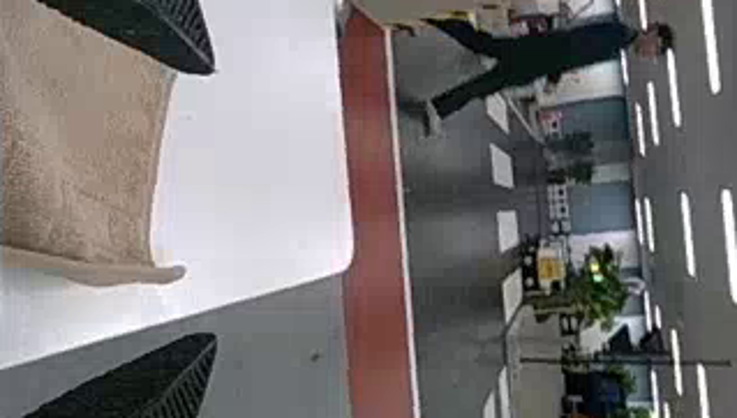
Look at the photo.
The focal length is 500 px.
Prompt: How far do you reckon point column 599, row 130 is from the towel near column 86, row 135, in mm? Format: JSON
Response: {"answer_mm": 11499}

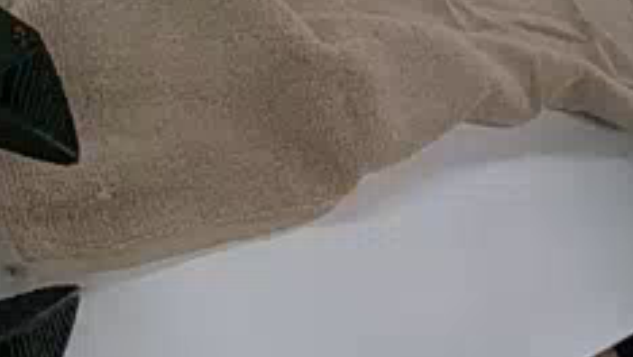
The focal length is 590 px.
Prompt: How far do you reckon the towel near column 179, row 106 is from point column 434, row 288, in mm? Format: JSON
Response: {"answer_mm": 164}

